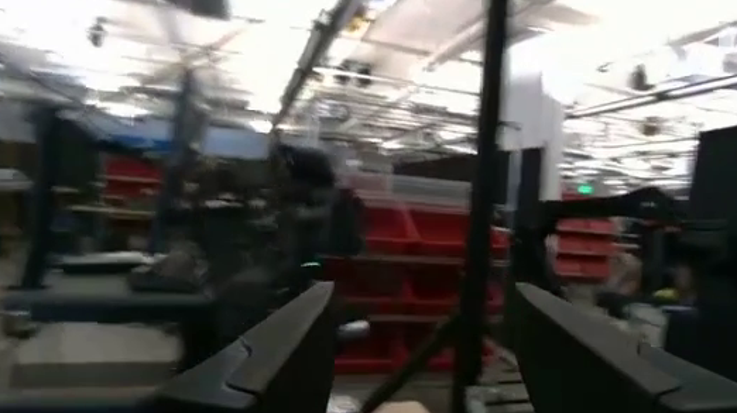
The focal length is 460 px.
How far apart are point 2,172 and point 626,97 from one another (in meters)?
6.330

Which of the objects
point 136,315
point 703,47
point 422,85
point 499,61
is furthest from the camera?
point 422,85

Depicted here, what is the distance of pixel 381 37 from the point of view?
5.103m

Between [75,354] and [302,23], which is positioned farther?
[302,23]

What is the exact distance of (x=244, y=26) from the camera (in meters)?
4.643

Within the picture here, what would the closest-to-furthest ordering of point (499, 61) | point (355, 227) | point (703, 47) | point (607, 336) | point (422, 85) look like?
point (607, 336), point (355, 227), point (499, 61), point (703, 47), point (422, 85)

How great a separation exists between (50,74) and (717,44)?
21.271 ft

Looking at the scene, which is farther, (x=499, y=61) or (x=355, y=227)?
(x=499, y=61)

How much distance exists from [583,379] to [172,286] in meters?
1.132

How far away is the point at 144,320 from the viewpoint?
0.994 m

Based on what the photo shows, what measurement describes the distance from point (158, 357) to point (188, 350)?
230.5 cm

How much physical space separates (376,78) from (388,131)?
2.138 ft

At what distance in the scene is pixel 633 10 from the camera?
162.09 inches

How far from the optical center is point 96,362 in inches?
111.22

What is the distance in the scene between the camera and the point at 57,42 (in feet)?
15.347

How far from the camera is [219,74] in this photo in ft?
16.234

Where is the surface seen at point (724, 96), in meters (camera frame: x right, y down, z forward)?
(3.481, -1.077, 4.342)

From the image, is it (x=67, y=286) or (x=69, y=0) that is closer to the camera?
(x=67, y=286)

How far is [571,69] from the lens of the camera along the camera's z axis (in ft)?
15.205

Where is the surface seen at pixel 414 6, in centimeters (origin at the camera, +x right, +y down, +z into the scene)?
(47.8, -207.5, 478.0)

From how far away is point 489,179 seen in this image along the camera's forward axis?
28.53 inches

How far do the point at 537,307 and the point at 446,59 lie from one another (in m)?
5.638

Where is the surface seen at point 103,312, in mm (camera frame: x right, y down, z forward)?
(-564, 226, 979)
